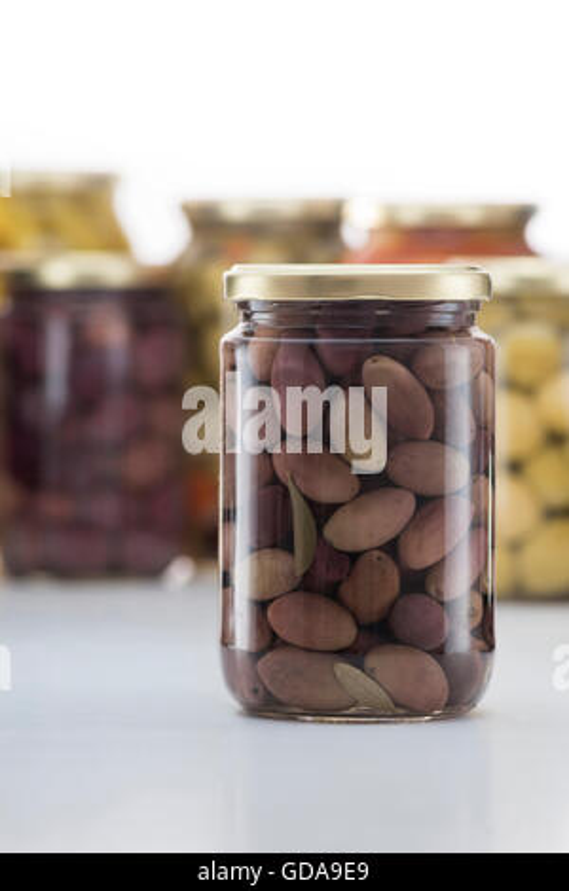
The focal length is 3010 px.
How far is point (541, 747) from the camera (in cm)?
88.3
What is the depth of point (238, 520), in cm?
89.6
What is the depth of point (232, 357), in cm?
90.2
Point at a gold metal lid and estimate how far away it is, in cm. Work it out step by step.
Position in the image: (357, 283)
Endpoints: (224, 281), (490, 283)
Apparent span = √((490 - 224)² + (283 - 281)²) = 266 px
True span ≈ 7.8 cm
Distance from the camera = focal length × true span / apparent span = 3010 × 7.8 / 266 = 88.3 cm
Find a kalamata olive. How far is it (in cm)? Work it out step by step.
Position in the image: (304, 679)
Endpoints: (260, 658), (353, 702)
Apparent span = √((353 - 260)² + (702 - 658)²) = 103 px
True span ≈ 3.0 cm
Distance from the camera = focal length × true span / apparent span = 3010 × 3.0 / 103 = 87.7 cm
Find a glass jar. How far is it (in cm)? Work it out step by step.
Position in the image: (357, 493)
Endpoints: (357, 270), (357, 717)
Apparent span = 717 - 270 = 447 px
True span ≈ 13.1 cm
Distance from the camera = focal length × true span / apparent span = 3010 × 13.1 / 447 = 88.2 cm
